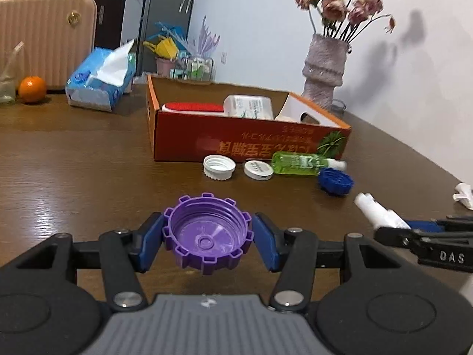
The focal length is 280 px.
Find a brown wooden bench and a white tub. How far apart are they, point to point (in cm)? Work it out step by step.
Brown wooden bench: pixel (45, 171), depth ≈ 29.5 cm
White tub: pixel (249, 106), depth ≈ 49.4 cm
Gap across the image ≈ 29.5 cm
Depth gap = 49.4 - 29.5 = 19.9 cm
Straight-line distance = √(gap across the image² + depth gap²) = √(29.5² + 19.9²) = 35.6 cm
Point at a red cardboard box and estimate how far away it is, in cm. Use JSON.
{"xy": [247, 141], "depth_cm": 38.2}
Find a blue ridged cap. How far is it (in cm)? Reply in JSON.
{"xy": [336, 182], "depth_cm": 35.8}
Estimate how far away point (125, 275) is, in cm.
7.1
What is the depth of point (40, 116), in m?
0.438
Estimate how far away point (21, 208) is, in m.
0.228
